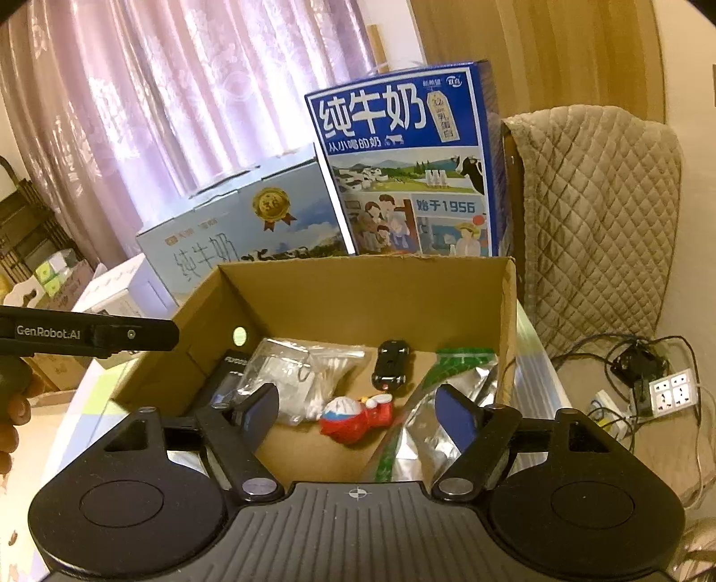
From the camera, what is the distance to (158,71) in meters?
0.907

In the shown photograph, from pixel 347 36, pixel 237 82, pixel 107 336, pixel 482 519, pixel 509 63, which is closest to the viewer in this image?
pixel 482 519

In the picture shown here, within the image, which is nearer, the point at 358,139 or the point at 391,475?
the point at 391,475

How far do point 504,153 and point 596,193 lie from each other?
18.3 cm

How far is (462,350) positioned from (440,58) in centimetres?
39.8

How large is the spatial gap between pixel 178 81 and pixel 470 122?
1.288 metres

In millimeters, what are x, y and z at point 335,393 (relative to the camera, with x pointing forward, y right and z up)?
(360, -24, -92)

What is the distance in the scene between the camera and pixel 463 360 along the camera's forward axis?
0.315 m

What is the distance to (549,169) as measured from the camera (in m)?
0.416

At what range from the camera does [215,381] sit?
361mm

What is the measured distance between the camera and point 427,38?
0.345m

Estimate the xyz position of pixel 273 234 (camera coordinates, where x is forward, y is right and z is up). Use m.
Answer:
(0.421, -0.110, 0.098)

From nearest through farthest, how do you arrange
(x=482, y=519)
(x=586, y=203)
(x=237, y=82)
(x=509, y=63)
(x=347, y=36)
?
1. (x=482, y=519)
2. (x=509, y=63)
3. (x=586, y=203)
4. (x=347, y=36)
5. (x=237, y=82)

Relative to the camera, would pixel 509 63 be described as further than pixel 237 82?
No

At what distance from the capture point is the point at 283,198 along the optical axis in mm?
392

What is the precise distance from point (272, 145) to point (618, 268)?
1.258 m

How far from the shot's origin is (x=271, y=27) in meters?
0.883

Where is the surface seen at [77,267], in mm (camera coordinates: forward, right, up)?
(1028, -1172, 175)

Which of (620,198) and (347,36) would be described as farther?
(347,36)

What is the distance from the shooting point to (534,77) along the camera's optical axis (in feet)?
1.210

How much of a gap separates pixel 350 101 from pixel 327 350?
0.303 metres

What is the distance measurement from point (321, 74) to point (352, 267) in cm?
109.4

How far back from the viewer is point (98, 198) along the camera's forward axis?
1.233 m
